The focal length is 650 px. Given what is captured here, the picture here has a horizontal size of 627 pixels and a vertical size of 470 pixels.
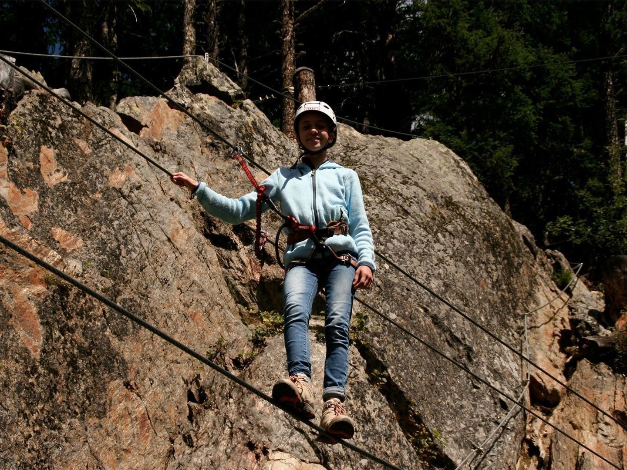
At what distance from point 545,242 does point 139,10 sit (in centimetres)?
1176

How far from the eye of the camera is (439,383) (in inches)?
298

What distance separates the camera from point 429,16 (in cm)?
1580

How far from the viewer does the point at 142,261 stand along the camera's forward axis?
6.86 m

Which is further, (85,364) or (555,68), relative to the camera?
(555,68)

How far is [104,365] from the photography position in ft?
19.1

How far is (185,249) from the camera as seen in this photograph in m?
7.36

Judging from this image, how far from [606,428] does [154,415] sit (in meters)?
5.93

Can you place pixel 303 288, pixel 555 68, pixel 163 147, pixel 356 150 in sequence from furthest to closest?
1. pixel 555 68
2. pixel 356 150
3. pixel 163 147
4. pixel 303 288

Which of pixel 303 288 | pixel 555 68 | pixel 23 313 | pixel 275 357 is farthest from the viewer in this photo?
pixel 555 68

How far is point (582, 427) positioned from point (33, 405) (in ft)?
22.3

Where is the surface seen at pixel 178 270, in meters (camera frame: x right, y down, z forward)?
(-1.48, 0.39, 7.08)

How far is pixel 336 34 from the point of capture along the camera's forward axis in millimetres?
16507

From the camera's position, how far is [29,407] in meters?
5.20

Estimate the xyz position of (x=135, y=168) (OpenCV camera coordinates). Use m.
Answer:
(-2.10, -0.78, 7.58)

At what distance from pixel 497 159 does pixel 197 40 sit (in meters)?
7.39

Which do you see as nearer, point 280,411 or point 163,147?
point 280,411

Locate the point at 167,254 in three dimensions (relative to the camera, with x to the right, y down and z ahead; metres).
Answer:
(-1.61, 0.21, 7.11)

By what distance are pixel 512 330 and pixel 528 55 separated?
920 cm

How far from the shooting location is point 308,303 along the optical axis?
4.04 metres

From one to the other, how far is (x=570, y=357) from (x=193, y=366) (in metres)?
5.99

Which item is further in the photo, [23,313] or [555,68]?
[555,68]

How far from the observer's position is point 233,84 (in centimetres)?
1006
